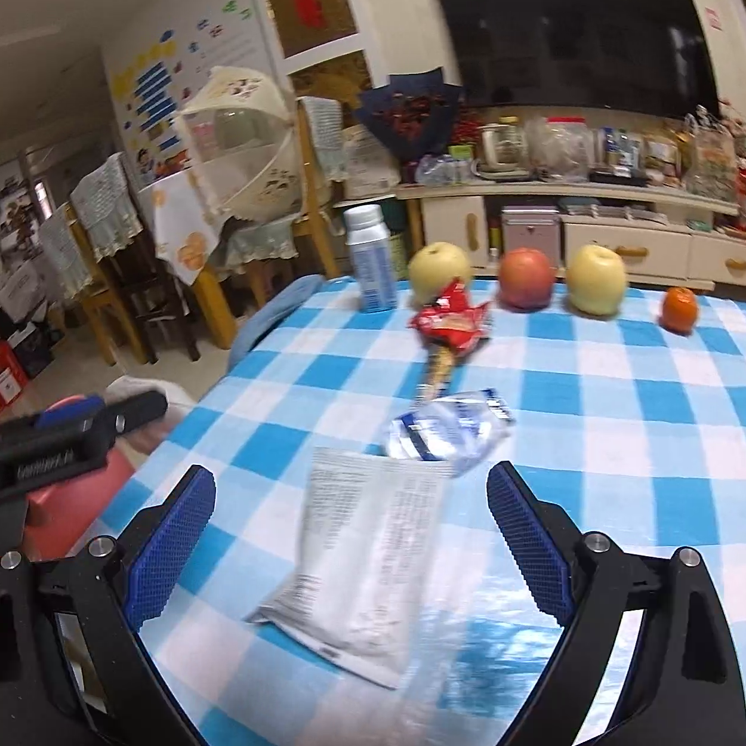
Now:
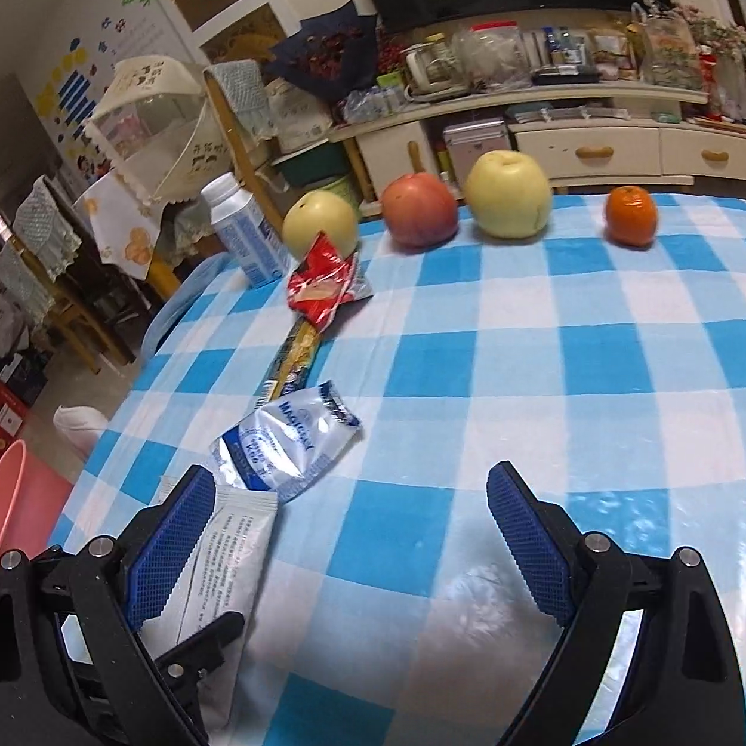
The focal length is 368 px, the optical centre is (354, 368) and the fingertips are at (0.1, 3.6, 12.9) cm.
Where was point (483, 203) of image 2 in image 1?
[582, 284]
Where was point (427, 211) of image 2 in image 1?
[537, 281]
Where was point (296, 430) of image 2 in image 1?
[468, 420]
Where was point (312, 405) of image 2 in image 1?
[479, 404]
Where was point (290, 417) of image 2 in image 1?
[461, 410]
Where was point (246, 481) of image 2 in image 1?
[424, 455]
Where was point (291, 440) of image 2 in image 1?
[462, 427]
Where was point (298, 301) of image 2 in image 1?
[437, 328]
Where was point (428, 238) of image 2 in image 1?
[532, 302]
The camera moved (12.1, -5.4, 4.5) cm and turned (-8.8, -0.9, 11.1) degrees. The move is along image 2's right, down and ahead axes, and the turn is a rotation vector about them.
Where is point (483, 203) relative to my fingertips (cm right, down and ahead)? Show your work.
In image 1: (582, 284)
Lens distortion: too large to triangulate
Depth by eye ≈ 27.2 cm
Right of the camera ≈ 10.8 cm
Down from the camera ≈ -13.8 cm
From the fingertips = (right, down, depth) - fingertips = (10.8, -13.8, 27.2) - (0.1, 3.6, 12.9) = (10.7, -17.4, 14.3) cm
Between the fingers? no
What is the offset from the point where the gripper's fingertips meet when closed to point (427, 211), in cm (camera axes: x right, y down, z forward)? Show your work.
In image 1: (537, 281)
Lens distortion: too large to triangulate
Depth by eye ≈ 30.1 cm
Right of the camera ≈ 6.4 cm
Down from the camera ≈ -13.9 cm
From the fingertips = (right, down, depth) - fingertips = (6.4, -13.9, 30.1) - (0.1, 3.6, 12.9) = (6.3, -17.5, 17.2) cm
Between the fingers? no
